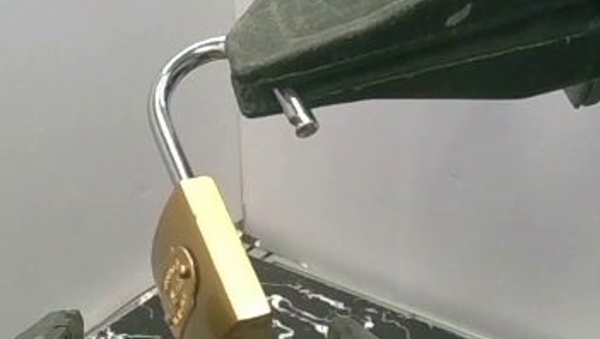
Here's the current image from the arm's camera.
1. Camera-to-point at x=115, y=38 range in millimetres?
753 mm or so.
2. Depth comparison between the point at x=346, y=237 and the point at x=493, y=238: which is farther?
That's the point at x=346, y=237.
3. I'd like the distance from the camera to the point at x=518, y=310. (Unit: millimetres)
About 788 mm.
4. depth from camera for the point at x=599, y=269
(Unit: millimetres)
Around 725 mm.
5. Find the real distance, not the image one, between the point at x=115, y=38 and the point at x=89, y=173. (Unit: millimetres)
Straight line: 141 mm.
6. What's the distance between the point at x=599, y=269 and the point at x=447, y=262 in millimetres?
156 mm
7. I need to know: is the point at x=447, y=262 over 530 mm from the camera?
Yep.
